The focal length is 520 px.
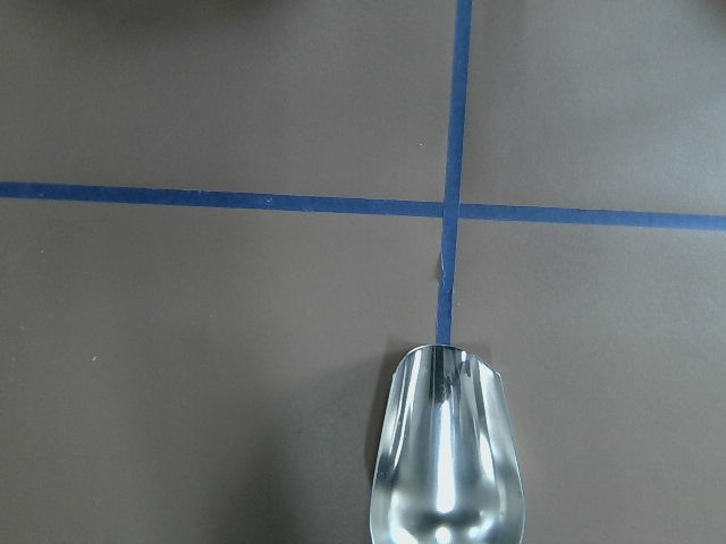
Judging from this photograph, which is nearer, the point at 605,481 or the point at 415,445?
the point at 415,445

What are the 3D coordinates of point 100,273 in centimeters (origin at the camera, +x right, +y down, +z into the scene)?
(-16.7, 0.2, 33.1)

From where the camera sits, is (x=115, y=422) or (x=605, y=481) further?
(x=605, y=481)

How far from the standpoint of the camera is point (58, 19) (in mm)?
318

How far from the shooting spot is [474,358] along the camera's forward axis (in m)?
0.34

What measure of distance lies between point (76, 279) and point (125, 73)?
0.13 metres

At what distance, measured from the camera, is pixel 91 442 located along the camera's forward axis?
0.34 m

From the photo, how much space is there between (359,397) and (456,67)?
22.4 cm

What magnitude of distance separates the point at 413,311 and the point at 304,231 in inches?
3.48

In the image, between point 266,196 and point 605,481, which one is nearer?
point 266,196

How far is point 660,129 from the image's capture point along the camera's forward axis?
0.35 meters

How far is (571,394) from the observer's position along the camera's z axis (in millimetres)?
359

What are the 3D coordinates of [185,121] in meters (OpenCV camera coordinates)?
(-0.112, -0.093, 0.328)

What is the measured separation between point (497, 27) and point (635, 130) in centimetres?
11.5

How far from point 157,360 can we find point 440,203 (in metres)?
0.21

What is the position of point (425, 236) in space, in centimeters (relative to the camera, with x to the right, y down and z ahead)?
(4.0, -2.2, 34.4)

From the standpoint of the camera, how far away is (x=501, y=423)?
13.43 inches

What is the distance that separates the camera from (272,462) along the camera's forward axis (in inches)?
13.71

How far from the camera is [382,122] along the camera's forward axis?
1.104 ft

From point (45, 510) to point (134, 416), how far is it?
85 mm

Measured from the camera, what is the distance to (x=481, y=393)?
13.39 inches
